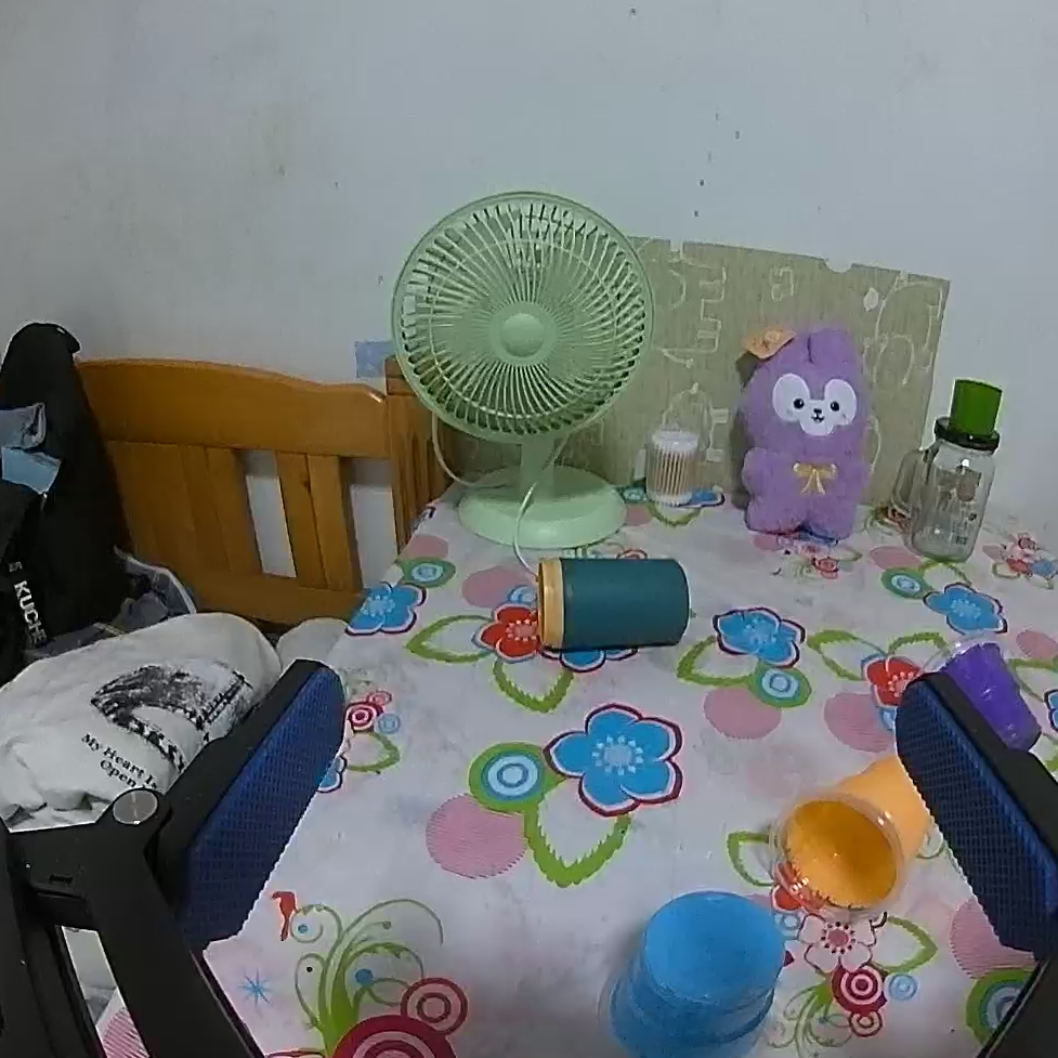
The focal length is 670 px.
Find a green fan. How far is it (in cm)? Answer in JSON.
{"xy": [522, 303], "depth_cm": 50.7}
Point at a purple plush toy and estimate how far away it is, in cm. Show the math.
Pixel: (805, 401)
Edges: (803, 334), (806, 527)
Span in pixels = sqrt((806 - 803)^2 + (527 - 334)^2) = 193 px
Real span ≈ 20.7 cm
Depth = focal length * real span / span in pixels = 670 * 20.7 / 193 = 71.9 cm
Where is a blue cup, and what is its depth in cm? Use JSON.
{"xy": [691, 1002], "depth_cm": 17.5}
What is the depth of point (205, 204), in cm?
67.9
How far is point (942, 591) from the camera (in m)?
0.587
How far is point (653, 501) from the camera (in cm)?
75.1
